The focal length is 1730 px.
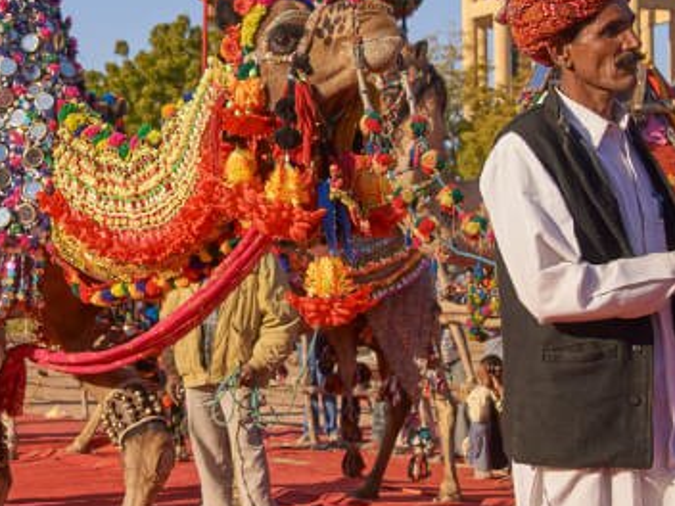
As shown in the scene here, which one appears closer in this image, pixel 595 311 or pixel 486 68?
pixel 595 311

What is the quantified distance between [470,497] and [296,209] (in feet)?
25.0

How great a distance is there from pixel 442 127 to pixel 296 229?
5.03 feet

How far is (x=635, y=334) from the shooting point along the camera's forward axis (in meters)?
4.10

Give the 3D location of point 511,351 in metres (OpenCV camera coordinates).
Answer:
(0.43, 0.25, 4.31)

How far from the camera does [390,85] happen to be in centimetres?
649

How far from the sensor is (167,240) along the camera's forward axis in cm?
615

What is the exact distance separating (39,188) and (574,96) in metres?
2.71

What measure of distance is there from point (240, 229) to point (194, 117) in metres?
0.43

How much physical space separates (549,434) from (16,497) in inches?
405

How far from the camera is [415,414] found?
1223 cm

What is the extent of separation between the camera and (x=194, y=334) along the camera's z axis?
10.1 metres

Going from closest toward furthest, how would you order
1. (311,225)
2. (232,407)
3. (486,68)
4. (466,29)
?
(311,225)
(232,407)
(486,68)
(466,29)

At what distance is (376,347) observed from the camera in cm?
1207

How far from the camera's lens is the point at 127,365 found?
6.58m

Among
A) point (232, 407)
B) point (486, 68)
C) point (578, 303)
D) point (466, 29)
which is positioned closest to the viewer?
point (578, 303)

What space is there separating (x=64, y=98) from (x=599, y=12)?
2.94 meters

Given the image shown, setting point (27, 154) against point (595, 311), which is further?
point (27, 154)

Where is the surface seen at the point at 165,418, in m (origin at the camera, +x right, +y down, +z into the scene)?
(-0.67, 0.64, 6.67)

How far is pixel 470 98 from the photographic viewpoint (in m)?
37.5

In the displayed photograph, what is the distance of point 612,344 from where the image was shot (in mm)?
4083

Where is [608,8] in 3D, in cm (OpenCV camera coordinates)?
(67, -60, 431)

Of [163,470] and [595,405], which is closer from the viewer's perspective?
[595,405]
